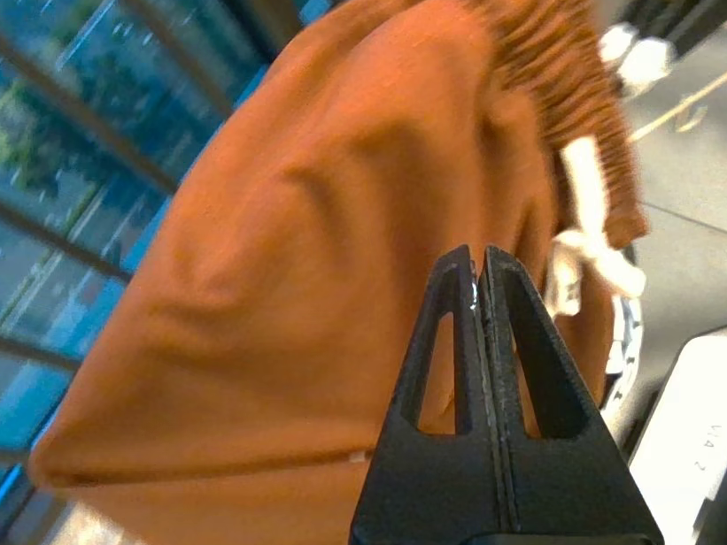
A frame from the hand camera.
What's nearer the camera in this picture, the spot at pixel (169, 18) or the spot at pixel (694, 65)? spot at pixel (169, 18)
Is the spot at pixel (684, 286) farther from the camera than the spot at pixel (689, 544)? True or false? true
camera to the spot at pixel (3, 354) distance pls
I need it in cm. Leave out the unit. 73.3
What depth does the camera see the spot at pixel (132, 3) at in cm? Leave out the unit. 67.7
What's the z-distance of the spot at pixel (28, 275) from the camera in cm? Leave out the unit. 72.5
dist the spot at pixel (169, 18) to the spot at pixel (3, 354) in cm? Leave out the unit. 46.0
The spot at pixel (694, 65) is how far from the spot at pixel (28, 275) in cm? Leave out the unit. 126.8
